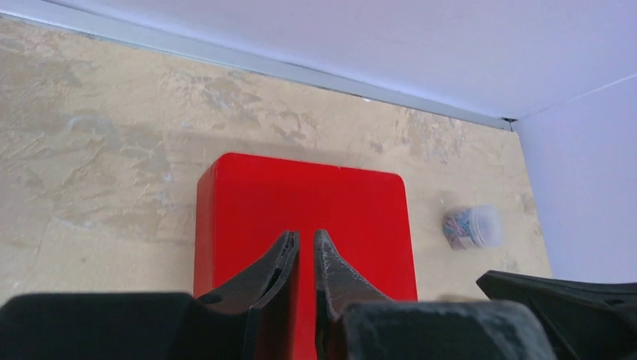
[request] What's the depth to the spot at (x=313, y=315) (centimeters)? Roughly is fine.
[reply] approximately 26 cm
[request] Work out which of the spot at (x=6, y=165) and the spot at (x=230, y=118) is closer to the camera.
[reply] the spot at (x=6, y=165)
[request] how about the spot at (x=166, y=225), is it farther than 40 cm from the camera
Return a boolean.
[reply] false
